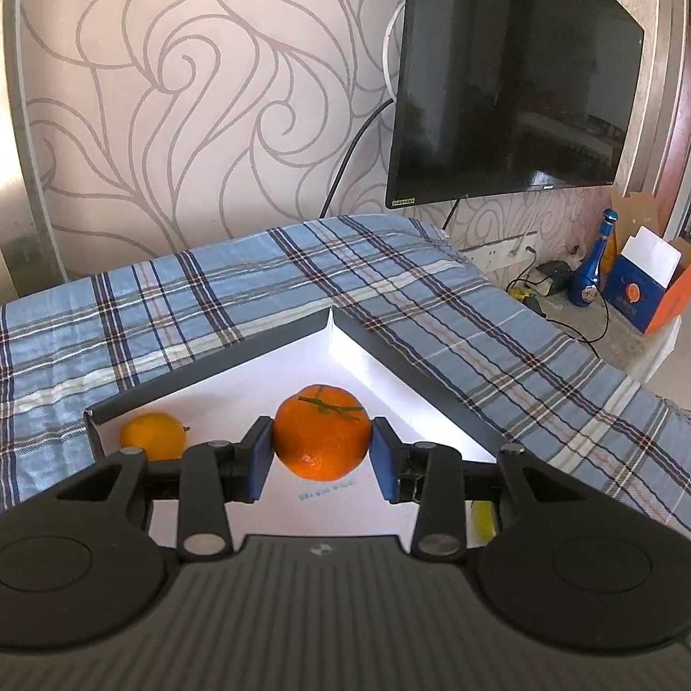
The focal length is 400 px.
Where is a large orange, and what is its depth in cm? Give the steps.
Pixel: (322, 428)
Endpoints: (280, 459), (362, 407)
Apparent size = sqrt((362 - 280)^2 + (459 - 407)^2) = 97 px
Actual size: about 3.5 cm
Depth = focal length * actual size / apparent size = 400 * 3.5 / 97 = 14.4 cm
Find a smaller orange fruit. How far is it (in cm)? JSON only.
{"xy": [157, 432], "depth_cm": 19.5}
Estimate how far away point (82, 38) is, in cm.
27.9
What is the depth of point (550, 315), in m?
0.976
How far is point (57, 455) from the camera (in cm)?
20.5
